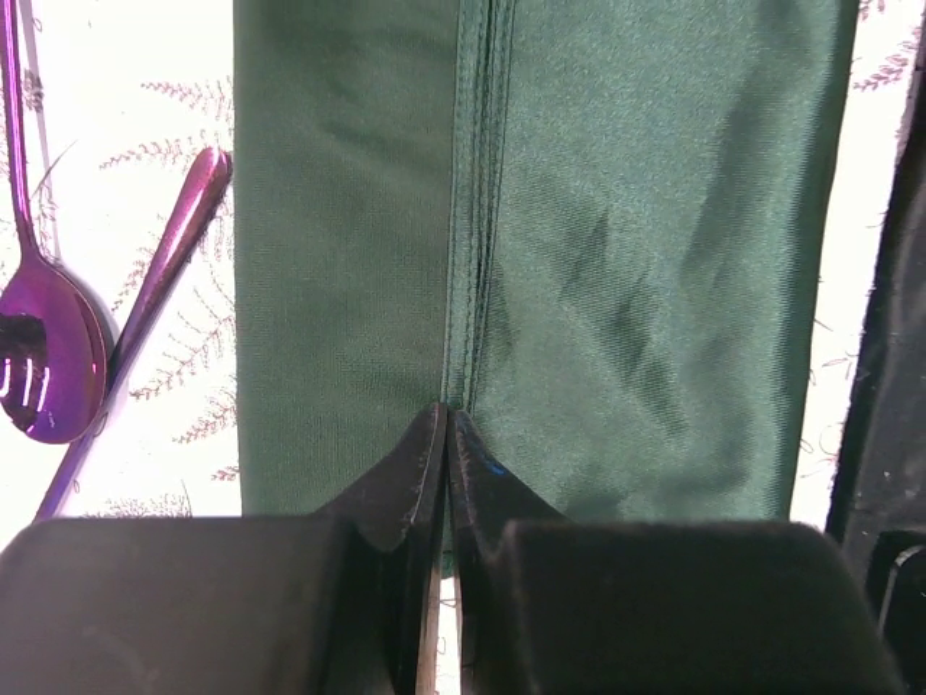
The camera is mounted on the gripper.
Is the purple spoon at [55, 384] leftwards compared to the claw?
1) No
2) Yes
2

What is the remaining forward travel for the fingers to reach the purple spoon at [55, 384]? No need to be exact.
2 centimeters

